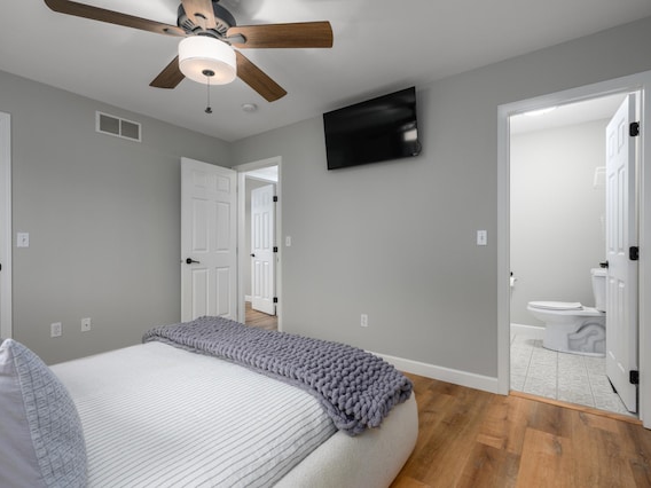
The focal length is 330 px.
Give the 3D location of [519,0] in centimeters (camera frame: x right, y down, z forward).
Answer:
(108, -136, 185)

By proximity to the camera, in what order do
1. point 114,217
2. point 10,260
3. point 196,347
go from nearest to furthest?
point 196,347, point 10,260, point 114,217

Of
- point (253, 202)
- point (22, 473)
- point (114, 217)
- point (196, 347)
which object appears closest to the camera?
point (22, 473)

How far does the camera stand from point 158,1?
1.81m

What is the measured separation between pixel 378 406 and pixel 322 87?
99.5 inches

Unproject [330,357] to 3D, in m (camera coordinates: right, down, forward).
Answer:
(0.02, 0.50, 1.45)

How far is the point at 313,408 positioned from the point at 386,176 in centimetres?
225

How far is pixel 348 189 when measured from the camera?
3.23 m

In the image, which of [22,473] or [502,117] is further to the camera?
[502,117]

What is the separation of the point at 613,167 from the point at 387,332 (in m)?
2.19

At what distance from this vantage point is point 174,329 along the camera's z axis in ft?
6.34

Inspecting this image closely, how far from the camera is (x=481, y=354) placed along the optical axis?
2.52m

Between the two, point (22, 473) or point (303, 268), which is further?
point (303, 268)

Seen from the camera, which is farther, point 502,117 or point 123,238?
point 123,238

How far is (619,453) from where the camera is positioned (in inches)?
68.4

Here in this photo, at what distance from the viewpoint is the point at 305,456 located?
107 cm

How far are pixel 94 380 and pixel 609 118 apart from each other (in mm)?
4996

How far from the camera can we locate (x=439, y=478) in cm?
155

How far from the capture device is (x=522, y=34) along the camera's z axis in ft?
7.04

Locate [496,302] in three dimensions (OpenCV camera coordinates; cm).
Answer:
(127, 44, 245)

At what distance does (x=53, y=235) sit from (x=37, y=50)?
4.60 ft

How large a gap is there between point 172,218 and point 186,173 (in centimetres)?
52

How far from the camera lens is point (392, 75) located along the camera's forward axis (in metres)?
2.63
